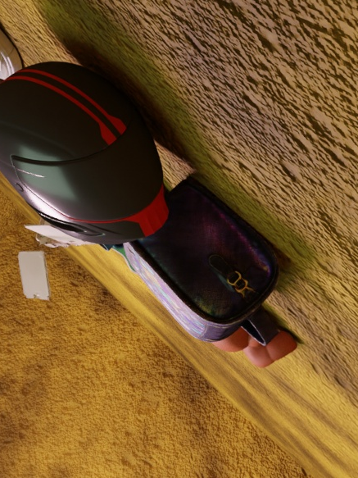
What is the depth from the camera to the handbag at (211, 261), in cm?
97.7
